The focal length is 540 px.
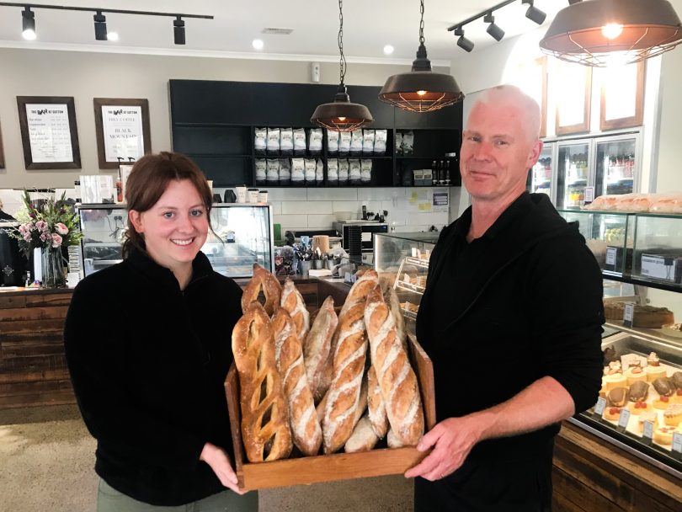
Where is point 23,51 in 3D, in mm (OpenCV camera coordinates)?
(-3402, -2191, 5742)

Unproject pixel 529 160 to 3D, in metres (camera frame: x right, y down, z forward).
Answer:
(0.46, -0.23, 1.30)

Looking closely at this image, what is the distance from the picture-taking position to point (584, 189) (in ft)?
16.0

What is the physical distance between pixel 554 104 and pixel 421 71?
105 inches

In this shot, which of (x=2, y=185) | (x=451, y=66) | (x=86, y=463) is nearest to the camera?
(x=86, y=463)

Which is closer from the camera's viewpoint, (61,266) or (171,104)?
(61,266)

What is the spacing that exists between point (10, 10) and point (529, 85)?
4.94 meters

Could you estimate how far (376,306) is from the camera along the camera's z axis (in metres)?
1.00

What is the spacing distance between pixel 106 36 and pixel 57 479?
3.57 metres

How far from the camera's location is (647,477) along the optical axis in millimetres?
1689

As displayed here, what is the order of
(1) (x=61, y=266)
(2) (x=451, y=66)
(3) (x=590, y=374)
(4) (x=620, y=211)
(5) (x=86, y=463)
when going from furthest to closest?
1. (2) (x=451, y=66)
2. (1) (x=61, y=266)
3. (5) (x=86, y=463)
4. (4) (x=620, y=211)
5. (3) (x=590, y=374)

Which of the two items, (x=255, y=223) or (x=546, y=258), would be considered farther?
(x=255, y=223)

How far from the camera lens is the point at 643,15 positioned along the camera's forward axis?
6.50 feet

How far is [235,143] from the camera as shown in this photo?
6605 millimetres

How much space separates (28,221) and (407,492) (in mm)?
3202

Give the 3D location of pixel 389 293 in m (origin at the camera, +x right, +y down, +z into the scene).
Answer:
(0.10, 0.08, 1.13)

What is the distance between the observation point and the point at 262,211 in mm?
4516

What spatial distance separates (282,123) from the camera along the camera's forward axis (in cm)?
636

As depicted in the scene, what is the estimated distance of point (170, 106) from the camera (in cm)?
611

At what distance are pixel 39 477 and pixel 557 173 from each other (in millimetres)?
4786

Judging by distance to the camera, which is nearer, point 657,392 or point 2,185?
point 657,392

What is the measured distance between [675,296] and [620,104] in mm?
3064

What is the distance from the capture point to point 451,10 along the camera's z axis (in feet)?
15.9
